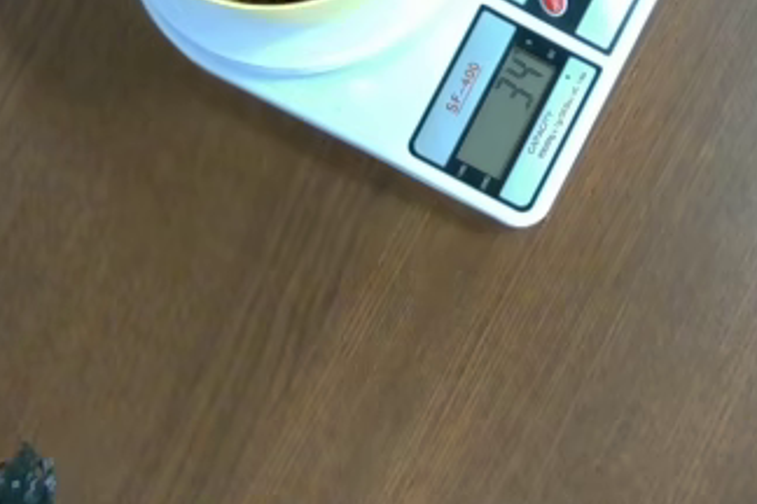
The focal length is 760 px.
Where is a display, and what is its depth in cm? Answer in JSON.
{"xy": [517, 92], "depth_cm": 30.7}
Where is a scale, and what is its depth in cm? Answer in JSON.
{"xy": [459, 75], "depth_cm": 30.6}
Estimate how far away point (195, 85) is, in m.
0.336
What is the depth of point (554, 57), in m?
0.308
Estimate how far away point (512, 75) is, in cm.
30.7
